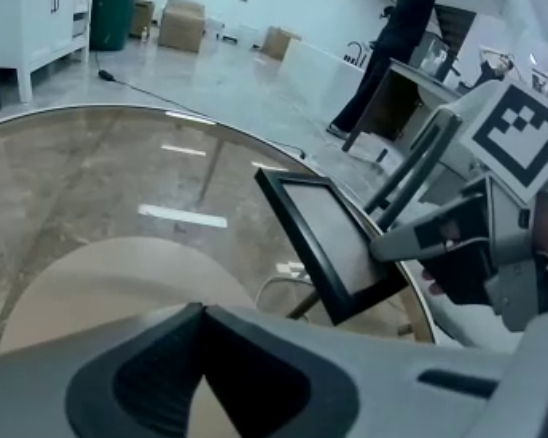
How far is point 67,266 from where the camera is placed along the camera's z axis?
31.9cm

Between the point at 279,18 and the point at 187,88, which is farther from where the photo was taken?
the point at 279,18

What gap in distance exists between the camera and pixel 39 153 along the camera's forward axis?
21.7cm

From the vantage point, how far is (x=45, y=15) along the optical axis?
2.020ft

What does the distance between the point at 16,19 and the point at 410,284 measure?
5.334ft

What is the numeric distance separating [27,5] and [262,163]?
4.555 feet

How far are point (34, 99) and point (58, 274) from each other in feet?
4.232

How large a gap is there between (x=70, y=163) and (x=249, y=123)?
1.424m

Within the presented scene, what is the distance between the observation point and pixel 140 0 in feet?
6.480

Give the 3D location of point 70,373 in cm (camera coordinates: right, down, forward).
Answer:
(-5.1, 4.5, 4.5)

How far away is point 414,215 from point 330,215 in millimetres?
332

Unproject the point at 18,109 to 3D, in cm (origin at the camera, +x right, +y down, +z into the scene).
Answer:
(-126.4, -55.0, 69.2)

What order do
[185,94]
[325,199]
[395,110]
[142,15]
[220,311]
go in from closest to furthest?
[220,311], [325,199], [185,94], [395,110], [142,15]

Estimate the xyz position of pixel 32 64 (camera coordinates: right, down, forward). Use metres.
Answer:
(-1.208, -0.810, 0.680)

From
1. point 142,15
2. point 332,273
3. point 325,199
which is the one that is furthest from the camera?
point 142,15

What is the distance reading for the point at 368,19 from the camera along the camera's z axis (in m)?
4.629

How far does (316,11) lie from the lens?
437.7 centimetres

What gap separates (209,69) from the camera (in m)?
2.249

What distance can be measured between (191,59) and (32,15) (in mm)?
1991

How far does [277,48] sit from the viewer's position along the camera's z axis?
174.33 inches

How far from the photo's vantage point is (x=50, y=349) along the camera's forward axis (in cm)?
5.1

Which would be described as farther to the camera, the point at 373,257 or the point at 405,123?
the point at 405,123

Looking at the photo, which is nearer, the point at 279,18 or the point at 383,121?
the point at 383,121
